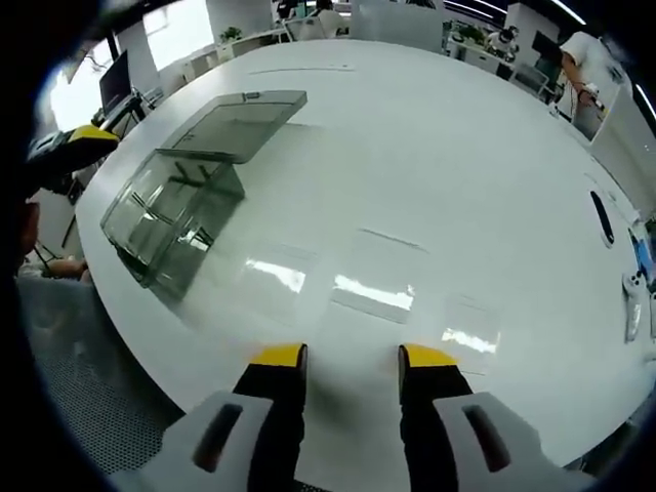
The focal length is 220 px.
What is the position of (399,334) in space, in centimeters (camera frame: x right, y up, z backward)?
(3.3, -5.2, -12.4)

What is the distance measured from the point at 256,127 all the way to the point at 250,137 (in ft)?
0.07

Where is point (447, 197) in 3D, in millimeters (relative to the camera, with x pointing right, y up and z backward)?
(90, 47, -173)

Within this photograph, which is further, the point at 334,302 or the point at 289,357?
the point at 334,302

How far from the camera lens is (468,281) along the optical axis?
137mm

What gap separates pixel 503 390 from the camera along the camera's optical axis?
0.10 m

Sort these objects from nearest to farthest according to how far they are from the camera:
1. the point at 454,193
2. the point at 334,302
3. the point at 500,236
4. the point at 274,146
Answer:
the point at 334,302, the point at 500,236, the point at 454,193, the point at 274,146

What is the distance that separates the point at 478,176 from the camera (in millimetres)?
187

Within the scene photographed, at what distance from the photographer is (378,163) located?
192 millimetres

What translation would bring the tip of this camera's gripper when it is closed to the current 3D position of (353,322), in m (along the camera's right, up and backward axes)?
(-0.007, 0.011, 0.000)

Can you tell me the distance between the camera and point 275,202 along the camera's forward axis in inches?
6.78

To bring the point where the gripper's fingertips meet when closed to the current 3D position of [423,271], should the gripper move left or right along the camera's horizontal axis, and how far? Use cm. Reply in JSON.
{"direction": "right", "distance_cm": 4.3}

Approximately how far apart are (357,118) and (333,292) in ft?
0.71

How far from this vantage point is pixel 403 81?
31.5 cm

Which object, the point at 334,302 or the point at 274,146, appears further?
the point at 274,146

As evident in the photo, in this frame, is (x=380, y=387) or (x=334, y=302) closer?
(x=380, y=387)

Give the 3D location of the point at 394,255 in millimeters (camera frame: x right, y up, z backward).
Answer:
(34, -4, -148)

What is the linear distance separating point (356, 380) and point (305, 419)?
0.04m

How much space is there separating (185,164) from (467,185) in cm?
29.4

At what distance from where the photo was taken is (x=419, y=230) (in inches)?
6.20

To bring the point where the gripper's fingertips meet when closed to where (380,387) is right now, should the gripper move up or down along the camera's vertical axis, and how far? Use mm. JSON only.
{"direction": "down", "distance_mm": 27}

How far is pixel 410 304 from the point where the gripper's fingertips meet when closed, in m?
0.04

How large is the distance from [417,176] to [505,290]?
0.13 meters

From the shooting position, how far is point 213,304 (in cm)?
13.2

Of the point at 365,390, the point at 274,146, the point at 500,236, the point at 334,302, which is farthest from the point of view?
the point at 274,146

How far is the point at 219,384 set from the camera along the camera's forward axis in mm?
106

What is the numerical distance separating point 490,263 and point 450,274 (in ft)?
0.13
